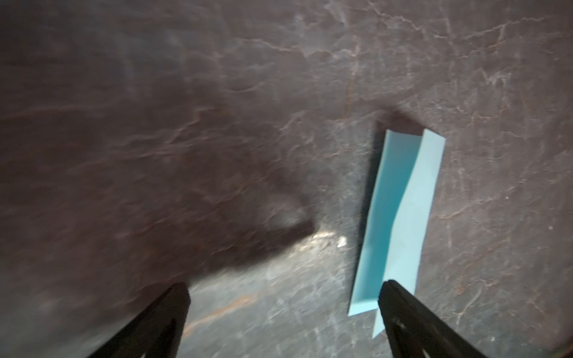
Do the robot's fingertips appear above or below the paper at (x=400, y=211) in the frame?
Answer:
Below.
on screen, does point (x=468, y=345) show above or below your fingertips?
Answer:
Below.
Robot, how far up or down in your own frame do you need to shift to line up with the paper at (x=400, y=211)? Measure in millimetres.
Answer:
5 millimetres up.
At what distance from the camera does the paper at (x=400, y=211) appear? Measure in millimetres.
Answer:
140 millimetres.
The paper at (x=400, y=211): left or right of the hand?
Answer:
Right.
